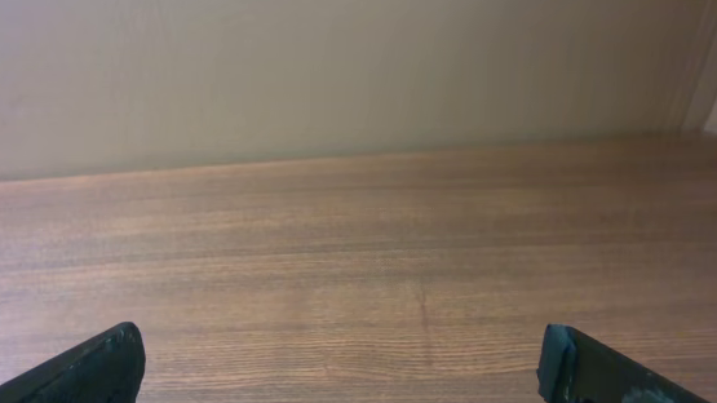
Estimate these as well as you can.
### If I'm looking through this camera, how far away is the spot at (337, 269)?
A: 39.6 cm
B: 20.0 cm
A

### If I'm looking through this camera, how far away is the spot at (346, 54)?
A: 27.0 cm
B: 56.2 cm
C: 38.9 cm
D: 81.0 cm
B

### If I'm looking through this camera, how far away is the spot at (326, 364)?
A: 58.8 cm
B: 30.2 cm
B

### If I'm looking through this camera, how far away is the spot at (215, 255)?
A: 42.5 cm
B: 67.7 cm
A

